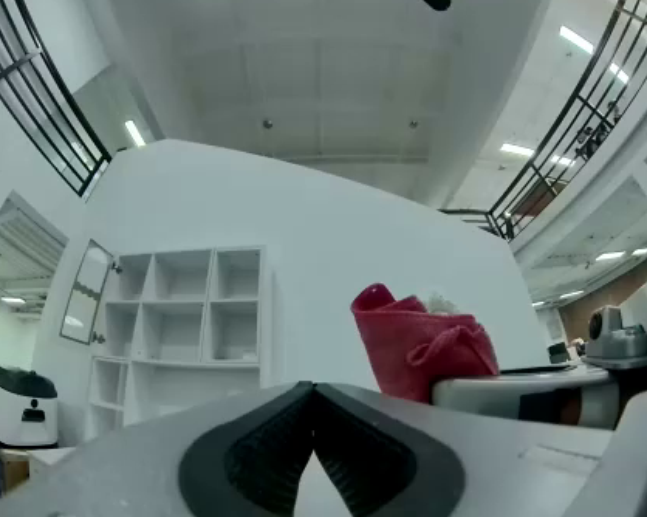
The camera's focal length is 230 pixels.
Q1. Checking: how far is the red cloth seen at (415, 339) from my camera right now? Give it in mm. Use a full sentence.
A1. Looking through the camera, the red cloth seen at (415, 339) is about 139 mm away.

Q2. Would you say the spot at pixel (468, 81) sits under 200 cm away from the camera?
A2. no

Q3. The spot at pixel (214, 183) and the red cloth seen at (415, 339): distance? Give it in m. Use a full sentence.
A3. The real-world distance between the spot at pixel (214, 183) and the red cloth seen at (415, 339) is approximately 2.146 m.

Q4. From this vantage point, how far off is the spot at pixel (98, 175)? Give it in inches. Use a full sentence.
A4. In this image, the depth of the spot at pixel (98, 175) is roughly 81.8 in.

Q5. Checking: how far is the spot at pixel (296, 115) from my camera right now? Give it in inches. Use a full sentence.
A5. From where the picture was taken, the spot at pixel (296, 115) is about 163.9 in away.

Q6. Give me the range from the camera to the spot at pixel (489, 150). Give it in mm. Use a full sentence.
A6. The spot at pixel (489, 150) is at a depth of 4538 mm.

